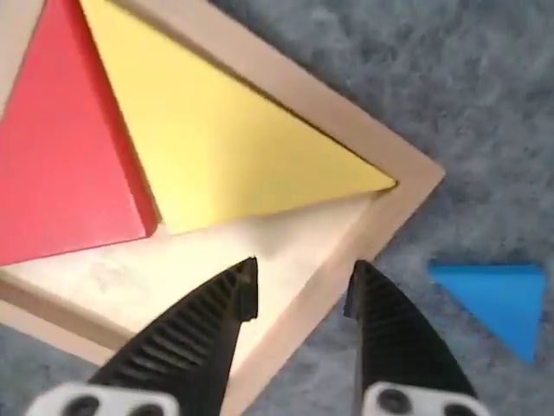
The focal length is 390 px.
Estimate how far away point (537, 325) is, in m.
0.126
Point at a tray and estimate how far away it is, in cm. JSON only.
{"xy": [408, 186], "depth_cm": 11.2}
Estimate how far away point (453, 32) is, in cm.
10.3
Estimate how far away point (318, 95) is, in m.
0.103
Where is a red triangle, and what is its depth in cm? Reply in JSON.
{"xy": [61, 165], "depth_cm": 11.0}
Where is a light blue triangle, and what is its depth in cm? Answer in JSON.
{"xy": [499, 299], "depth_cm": 12.4}
